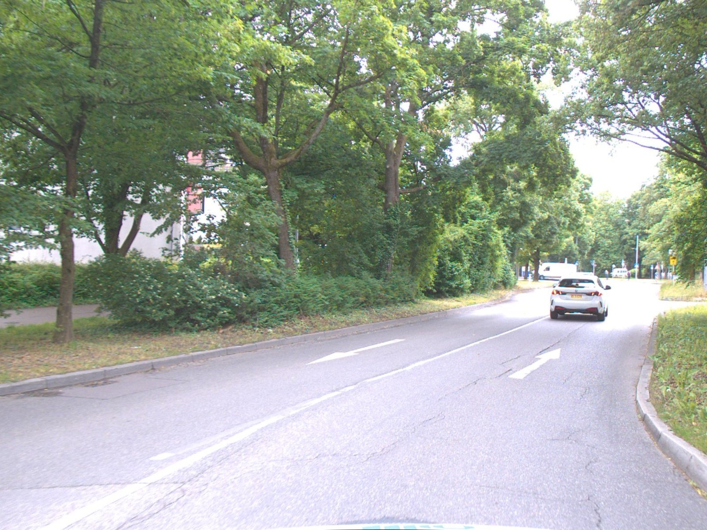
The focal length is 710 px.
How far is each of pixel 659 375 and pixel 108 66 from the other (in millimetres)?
9604

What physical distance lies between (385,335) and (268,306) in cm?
294

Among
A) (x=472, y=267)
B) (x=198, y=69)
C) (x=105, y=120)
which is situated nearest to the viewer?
(x=198, y=69)

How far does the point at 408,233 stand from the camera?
26731 millimetres

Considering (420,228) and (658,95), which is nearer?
(658,95)

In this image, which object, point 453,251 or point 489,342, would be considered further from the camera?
point 453,251

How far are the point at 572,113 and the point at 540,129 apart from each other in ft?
10.9

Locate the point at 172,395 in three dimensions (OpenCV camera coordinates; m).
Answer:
(-2.18, 1.50, 8.72)

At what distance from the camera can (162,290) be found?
45.9 ft

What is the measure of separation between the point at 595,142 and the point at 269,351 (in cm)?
1369

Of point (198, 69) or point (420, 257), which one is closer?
point (198, 69)

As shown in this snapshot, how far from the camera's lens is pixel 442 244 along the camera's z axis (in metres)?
32.3

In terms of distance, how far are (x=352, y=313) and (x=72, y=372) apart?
423 inches

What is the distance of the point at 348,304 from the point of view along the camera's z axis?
19.9 m

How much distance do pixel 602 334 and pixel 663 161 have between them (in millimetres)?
8465

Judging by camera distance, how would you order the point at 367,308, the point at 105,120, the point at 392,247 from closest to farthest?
1. the point at 105,120
2. the point at 367,308
3. the point at 392,247

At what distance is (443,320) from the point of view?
22.3m

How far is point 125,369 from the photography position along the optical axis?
10.6 m

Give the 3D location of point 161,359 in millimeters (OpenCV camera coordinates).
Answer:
(-3003, 1422, 11346)

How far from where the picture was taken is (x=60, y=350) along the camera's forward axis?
1125 centimetres

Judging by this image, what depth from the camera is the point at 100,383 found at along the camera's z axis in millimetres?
9774

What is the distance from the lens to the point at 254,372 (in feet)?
36.1

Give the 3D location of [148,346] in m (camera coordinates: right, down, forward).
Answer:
(-3.47, 1.32, 12.26)
